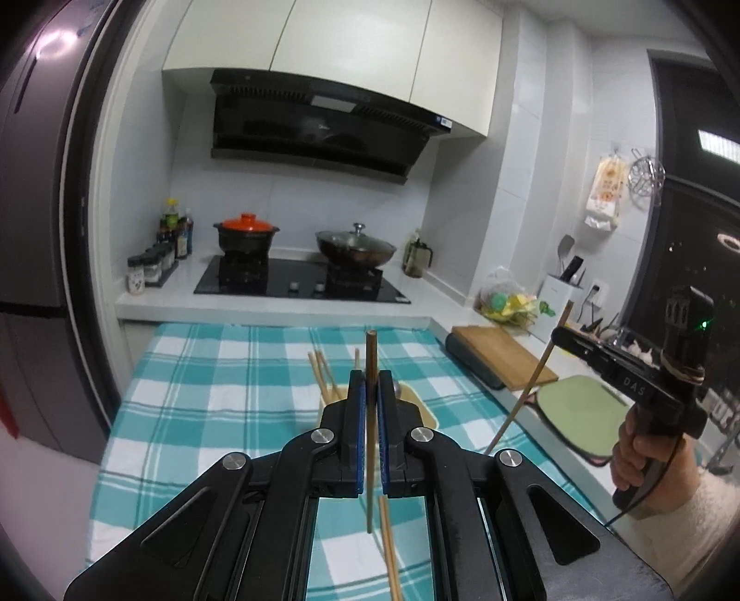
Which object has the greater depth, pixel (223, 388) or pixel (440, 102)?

pixel (440, 102)

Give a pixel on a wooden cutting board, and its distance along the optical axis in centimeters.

(502, 358), 72.8 cm

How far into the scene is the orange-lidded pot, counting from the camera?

87.5 cm

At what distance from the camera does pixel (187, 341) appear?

62.6 cm

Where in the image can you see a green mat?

(583, 412)

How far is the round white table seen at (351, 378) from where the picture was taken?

I can't see the round white table here.

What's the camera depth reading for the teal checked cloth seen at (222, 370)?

57.4 cm

